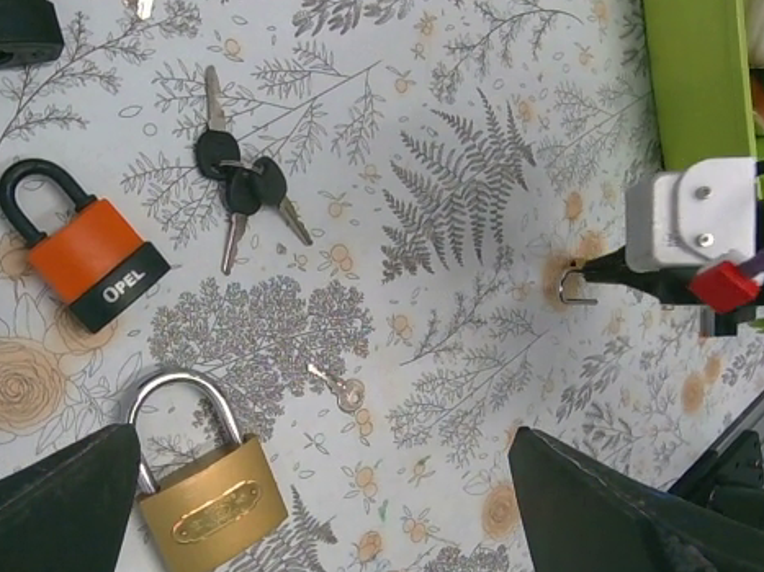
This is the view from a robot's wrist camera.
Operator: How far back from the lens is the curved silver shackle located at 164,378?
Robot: 0.306m
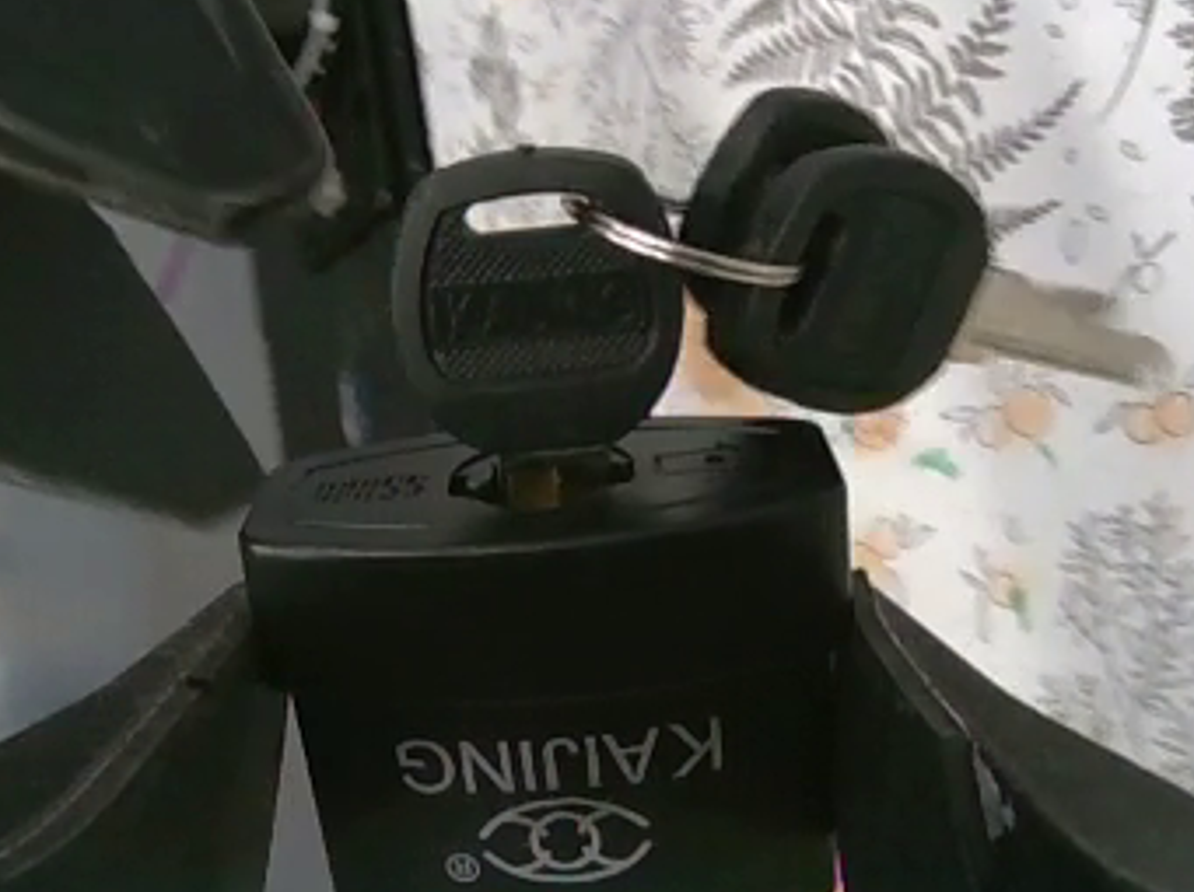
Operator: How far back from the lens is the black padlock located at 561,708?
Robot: 0.126m
